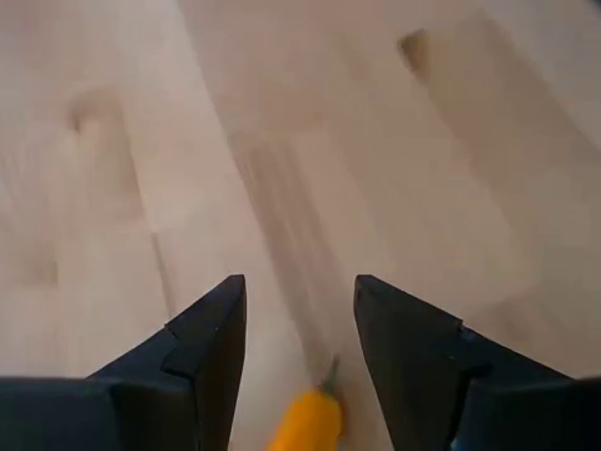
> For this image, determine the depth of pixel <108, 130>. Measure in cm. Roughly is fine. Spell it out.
Twenty centimetres.
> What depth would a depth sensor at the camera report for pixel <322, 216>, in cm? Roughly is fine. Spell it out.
Seventeen centimetres.
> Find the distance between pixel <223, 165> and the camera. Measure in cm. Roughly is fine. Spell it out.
Nineteen centimetres.
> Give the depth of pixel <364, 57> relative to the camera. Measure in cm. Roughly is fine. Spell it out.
Twenty-one centimetres.
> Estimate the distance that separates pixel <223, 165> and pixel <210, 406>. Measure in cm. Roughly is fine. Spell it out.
Fourteen centimetres.
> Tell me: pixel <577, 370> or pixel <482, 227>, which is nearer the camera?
Pixel <577, 370>.
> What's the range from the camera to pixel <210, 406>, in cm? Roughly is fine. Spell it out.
Seven centimetres.
